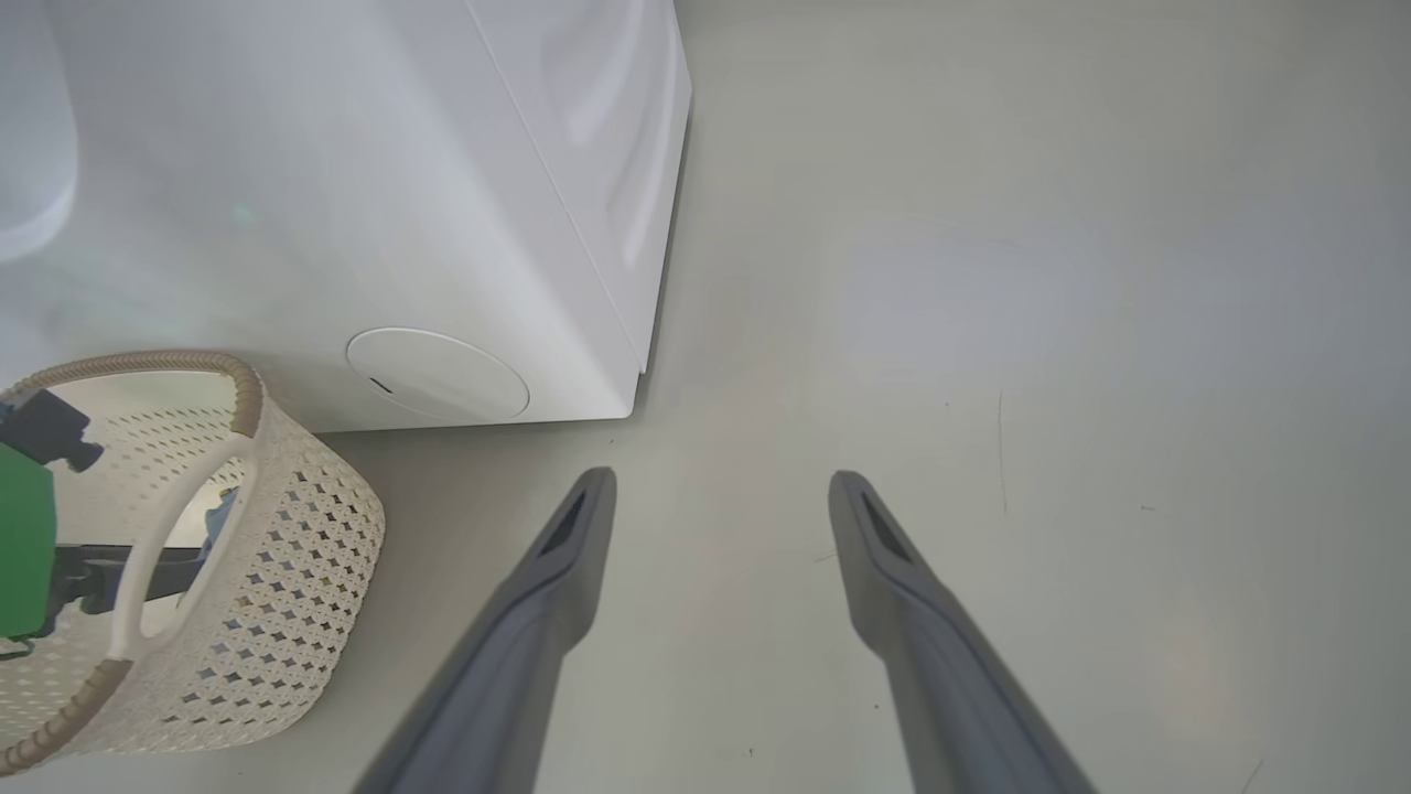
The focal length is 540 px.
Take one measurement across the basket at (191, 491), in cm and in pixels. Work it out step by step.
True size ≈ 21.6 cm
Edges: (191, 352), (191, 749)
Size in pixels = 749 − 352 = 397 px
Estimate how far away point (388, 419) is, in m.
0.380
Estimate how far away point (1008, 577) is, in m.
0.280
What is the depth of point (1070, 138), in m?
0.442
